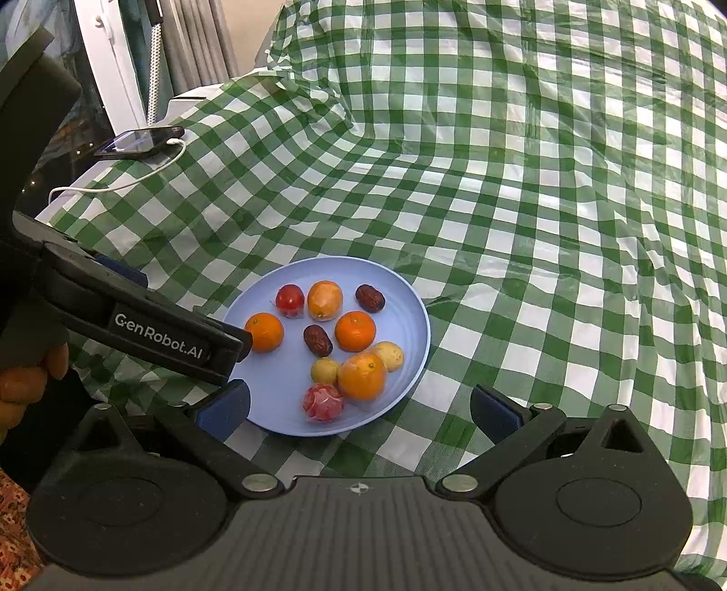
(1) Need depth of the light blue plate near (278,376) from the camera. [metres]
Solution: 0.297 metres or so.
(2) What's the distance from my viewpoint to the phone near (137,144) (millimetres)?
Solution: Close to 354 millimetres.
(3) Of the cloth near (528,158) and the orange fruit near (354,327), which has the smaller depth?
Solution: the orange fruit
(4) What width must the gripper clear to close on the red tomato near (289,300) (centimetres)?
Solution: Probably around 3.0 centimetres.
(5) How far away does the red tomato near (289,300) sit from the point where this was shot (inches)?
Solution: Estimated at 13.1 inches.
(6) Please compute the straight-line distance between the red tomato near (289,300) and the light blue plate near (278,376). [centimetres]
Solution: It comes to 7.8 centimetres.
